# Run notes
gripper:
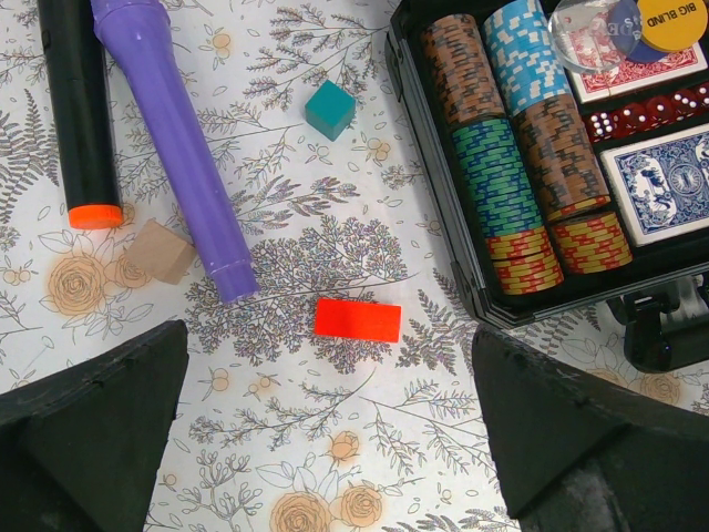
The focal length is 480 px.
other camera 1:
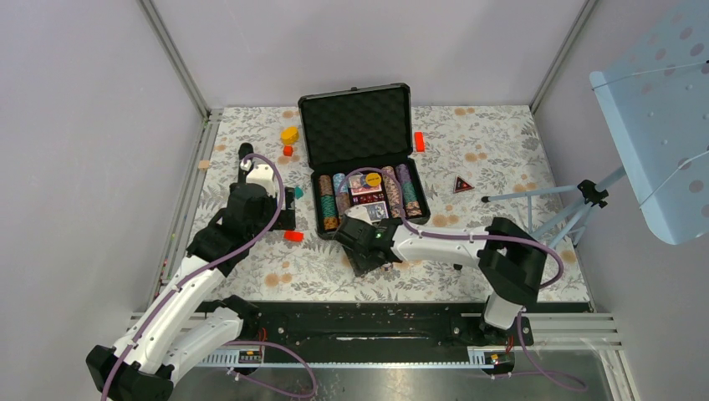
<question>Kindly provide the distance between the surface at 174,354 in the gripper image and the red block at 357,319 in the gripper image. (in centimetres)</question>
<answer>About 18 cm.</answer>
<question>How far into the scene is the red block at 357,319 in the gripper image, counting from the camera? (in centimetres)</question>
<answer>I'd say 31 cm.</answer>
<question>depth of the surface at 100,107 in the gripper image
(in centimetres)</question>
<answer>Maybe 31 cm.</answer>
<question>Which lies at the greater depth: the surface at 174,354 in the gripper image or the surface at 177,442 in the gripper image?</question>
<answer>the surface at 177,442 in the gripper image</answer>
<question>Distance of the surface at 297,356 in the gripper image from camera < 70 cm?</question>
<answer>yes</answer>
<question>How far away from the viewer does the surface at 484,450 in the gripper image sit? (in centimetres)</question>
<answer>It's roughly 32 cm from the lens.</answer>
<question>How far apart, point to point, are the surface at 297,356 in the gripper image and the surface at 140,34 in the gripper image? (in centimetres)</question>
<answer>Just about 23 cm.</answer>
